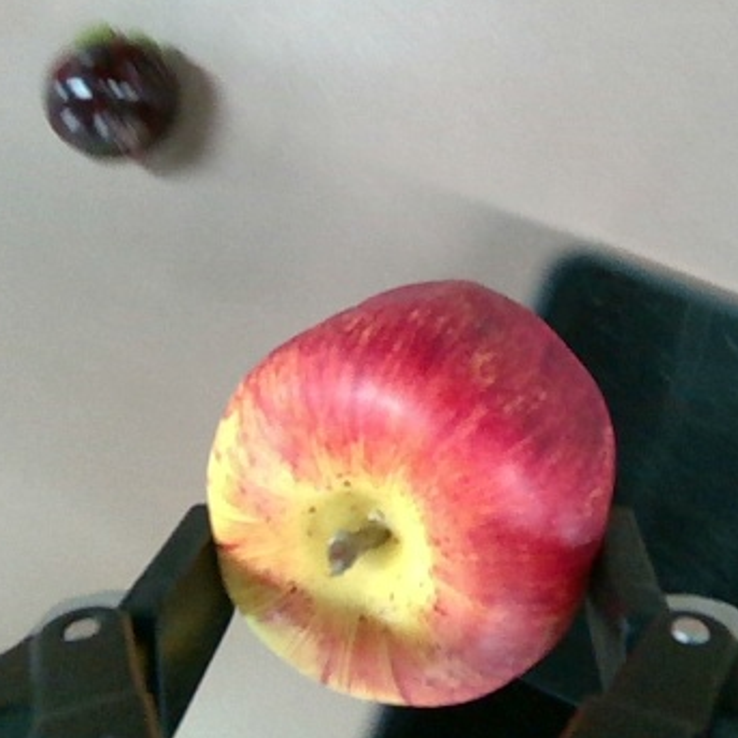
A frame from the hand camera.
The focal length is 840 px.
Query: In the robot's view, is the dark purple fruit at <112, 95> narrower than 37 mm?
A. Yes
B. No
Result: B
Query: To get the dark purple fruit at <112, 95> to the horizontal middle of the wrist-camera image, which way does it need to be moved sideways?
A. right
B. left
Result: A
